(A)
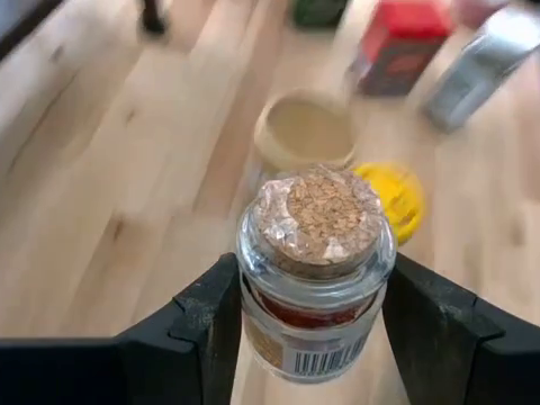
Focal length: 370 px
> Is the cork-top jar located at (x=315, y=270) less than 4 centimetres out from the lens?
no
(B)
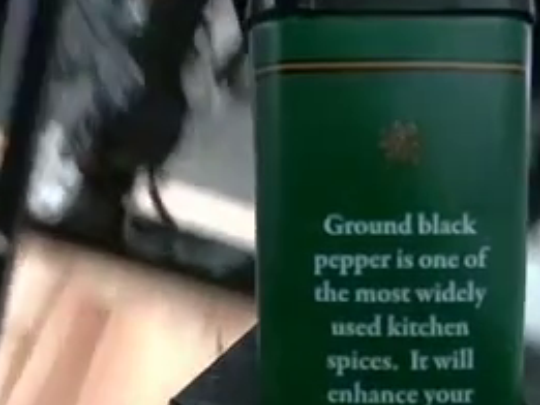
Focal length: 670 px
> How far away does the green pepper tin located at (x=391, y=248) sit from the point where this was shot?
6.7 centimetres
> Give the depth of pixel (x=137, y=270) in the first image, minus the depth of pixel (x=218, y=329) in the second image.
-33.5 centimetres
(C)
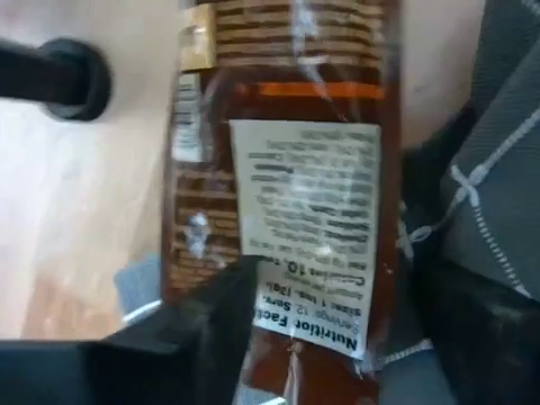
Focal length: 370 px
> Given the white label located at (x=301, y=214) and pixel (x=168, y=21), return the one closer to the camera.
the white label located at (x=301, y=214)
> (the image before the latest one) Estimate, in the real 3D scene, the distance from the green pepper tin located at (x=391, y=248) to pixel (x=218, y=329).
54.7 centimetres
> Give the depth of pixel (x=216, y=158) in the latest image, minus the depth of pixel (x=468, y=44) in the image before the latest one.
4.0 centimetres
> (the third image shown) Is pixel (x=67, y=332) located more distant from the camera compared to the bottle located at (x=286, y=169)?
yes
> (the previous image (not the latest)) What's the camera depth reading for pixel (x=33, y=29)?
27.3 centimetres
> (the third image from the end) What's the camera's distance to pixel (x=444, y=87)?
34.3 centimetres
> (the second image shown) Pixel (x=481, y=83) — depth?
6.7 centimetres
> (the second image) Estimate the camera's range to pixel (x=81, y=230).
63.1 centimetres
